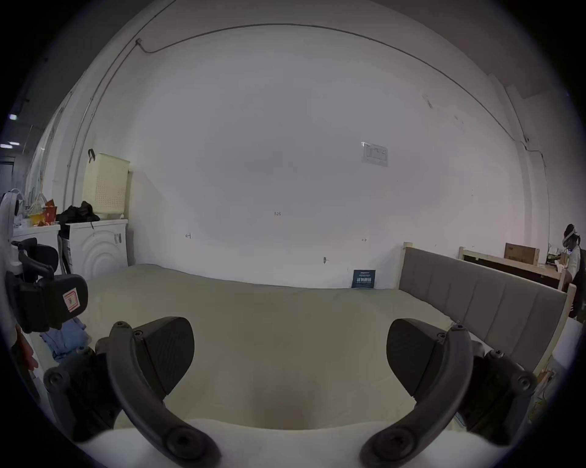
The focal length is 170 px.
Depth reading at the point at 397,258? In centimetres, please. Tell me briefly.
About 115 cm from the camera.

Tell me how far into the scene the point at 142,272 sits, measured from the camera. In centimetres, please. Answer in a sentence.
It's roughly 87 cm from the lens.

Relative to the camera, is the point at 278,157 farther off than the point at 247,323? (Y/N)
Y.

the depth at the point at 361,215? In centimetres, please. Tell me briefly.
112 cm, roughly.

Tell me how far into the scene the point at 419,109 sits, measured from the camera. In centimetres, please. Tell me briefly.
Approximately 107 cm.

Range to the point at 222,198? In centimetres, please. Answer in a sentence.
The camera is 108 cm from the point at 222,198.

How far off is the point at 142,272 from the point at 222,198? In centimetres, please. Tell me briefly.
Roughly 77 cm in a straight line.

